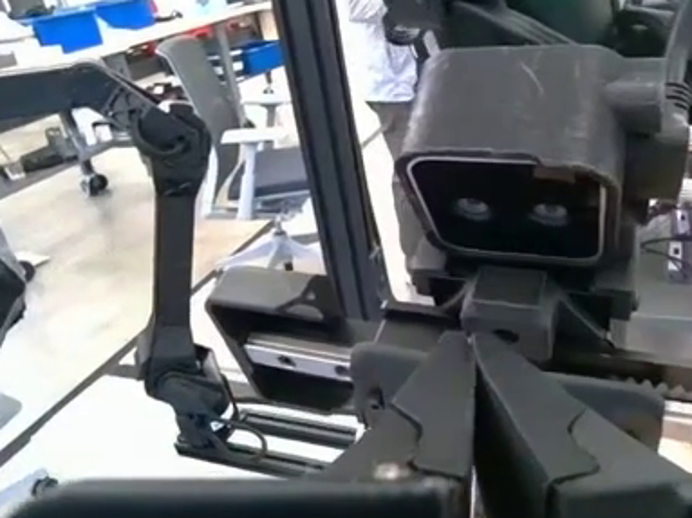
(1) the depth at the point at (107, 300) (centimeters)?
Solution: 297.3 centimeters
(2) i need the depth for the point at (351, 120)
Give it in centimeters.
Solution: 44.0 centimeters
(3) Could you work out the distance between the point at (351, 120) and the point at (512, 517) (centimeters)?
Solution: 39.2 centimeters
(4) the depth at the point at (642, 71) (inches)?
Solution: 4.7 inches
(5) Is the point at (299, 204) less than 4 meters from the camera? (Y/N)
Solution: Y
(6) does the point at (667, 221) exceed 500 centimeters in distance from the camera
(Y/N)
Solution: N
